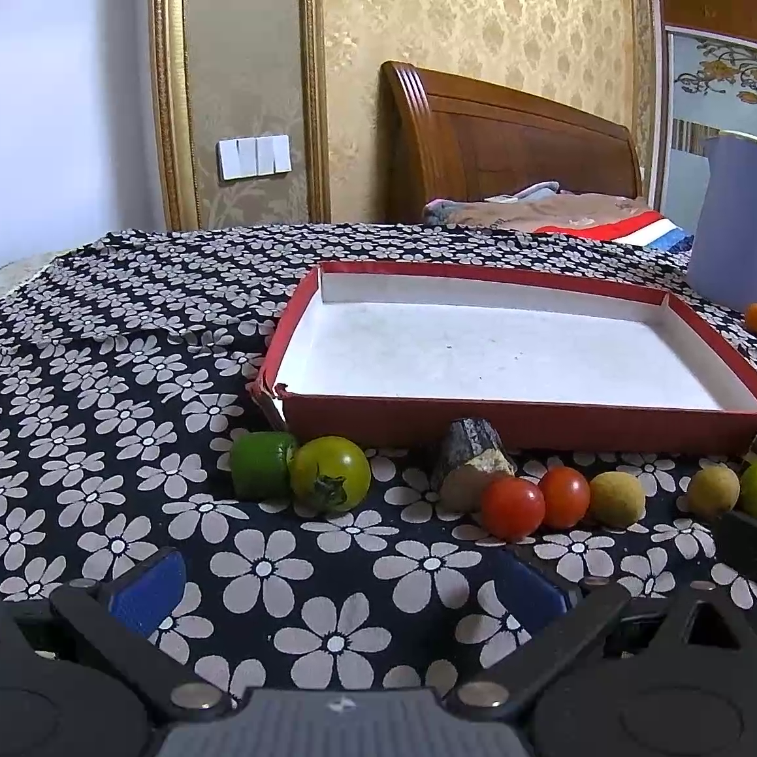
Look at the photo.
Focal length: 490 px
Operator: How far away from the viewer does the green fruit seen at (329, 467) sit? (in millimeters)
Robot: About 200 mm.
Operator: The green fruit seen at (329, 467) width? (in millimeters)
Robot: 34 mm wide.
